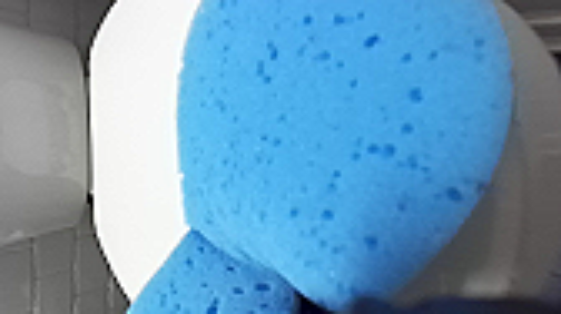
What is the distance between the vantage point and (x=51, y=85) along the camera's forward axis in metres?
0.45

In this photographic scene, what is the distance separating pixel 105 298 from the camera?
2.618 feet

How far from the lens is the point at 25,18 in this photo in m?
0.55

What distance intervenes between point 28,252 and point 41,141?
0.37m

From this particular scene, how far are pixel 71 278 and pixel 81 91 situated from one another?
514mm

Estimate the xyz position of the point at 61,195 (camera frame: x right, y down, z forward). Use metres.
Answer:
(-0.353, 0.060, 0.485)

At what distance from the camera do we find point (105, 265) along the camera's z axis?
77.5cm

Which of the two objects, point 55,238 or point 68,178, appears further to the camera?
point 55,238

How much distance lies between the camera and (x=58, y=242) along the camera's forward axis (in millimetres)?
688

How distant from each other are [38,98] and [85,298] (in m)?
0.58

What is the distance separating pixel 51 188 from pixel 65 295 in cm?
41.8

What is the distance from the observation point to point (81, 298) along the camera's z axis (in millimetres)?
754

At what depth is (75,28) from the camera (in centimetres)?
60.0

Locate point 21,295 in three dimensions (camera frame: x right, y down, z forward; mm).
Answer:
(-572, 310, 659)

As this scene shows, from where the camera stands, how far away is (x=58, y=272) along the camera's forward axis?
0.70 meters

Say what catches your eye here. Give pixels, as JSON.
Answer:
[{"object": "sponge", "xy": [335, 141]}, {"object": "white lid", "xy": [135, 168]}]

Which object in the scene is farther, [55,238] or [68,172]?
[55,238]
